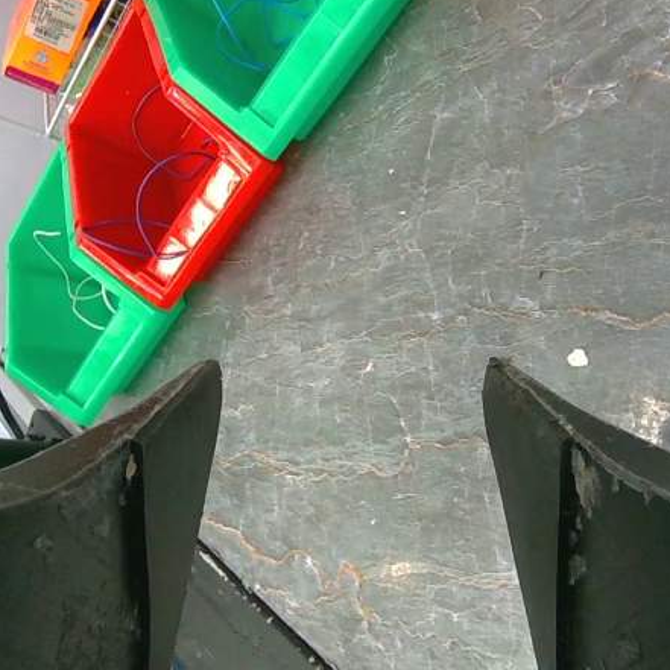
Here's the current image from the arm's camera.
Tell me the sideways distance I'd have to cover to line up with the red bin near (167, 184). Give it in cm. Left 14.1 cm
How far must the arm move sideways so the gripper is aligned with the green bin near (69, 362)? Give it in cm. Left 20.8 cm
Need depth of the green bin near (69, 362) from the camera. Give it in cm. 43.3 cm
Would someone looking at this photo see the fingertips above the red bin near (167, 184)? No
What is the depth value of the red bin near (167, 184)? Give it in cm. 45.6 cm
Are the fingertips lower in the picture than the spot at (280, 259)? Yes
